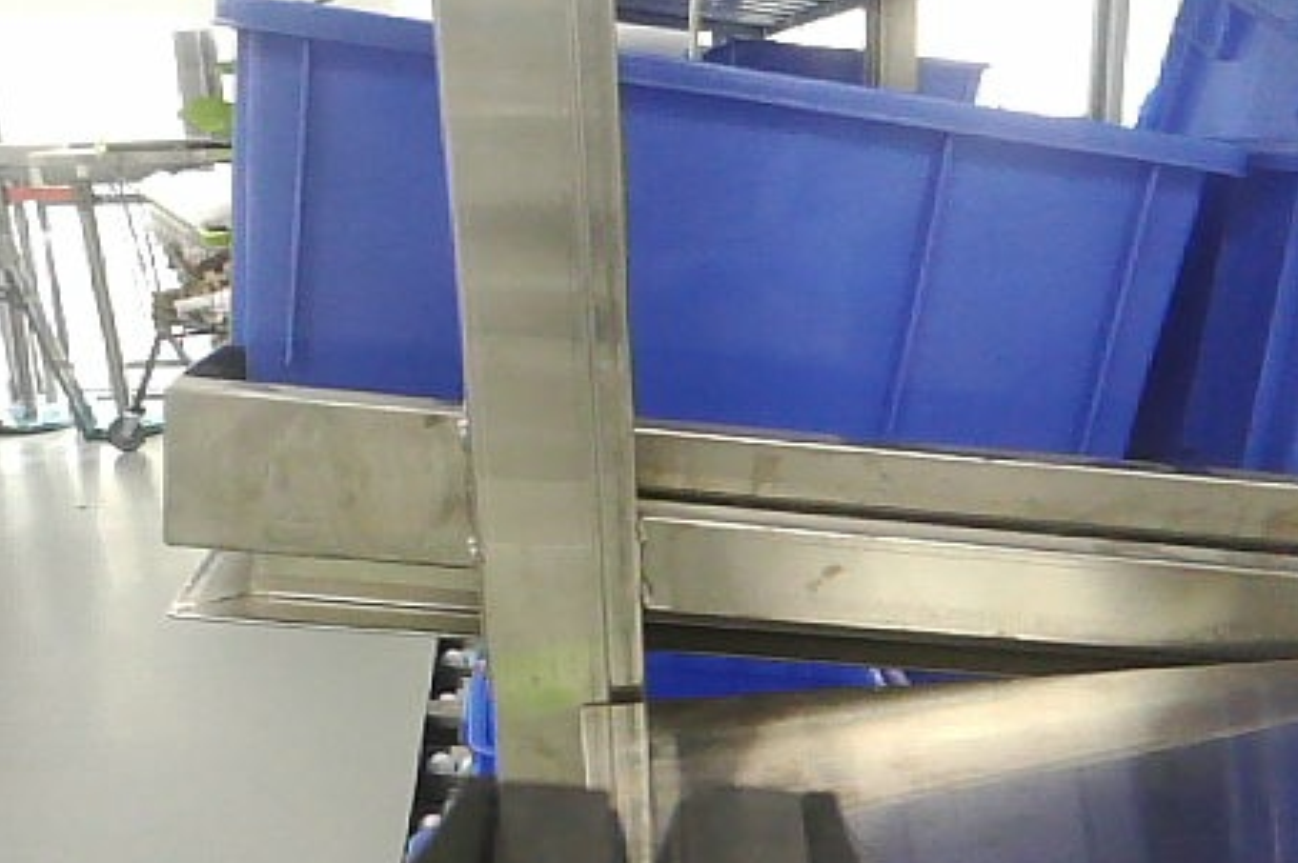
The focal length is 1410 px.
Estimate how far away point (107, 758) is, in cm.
204.7
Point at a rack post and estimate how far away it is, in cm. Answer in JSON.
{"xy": [536, 378], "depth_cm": 51.1}
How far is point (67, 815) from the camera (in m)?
1.868
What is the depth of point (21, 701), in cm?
228.0
